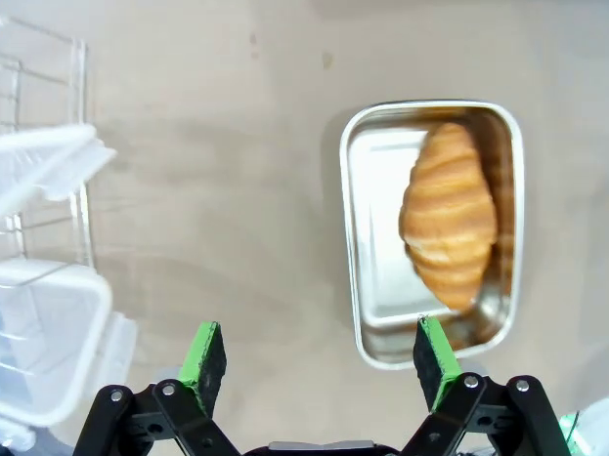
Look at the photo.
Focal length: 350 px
measured depth of the counter tin at (378,206)	0.271 metres
measured depth of pixel (87,289)	0.235 metres
measured depth of pixel (53,60)	0.241 metres
measured depth of pixel (454,292)	0.256 metres
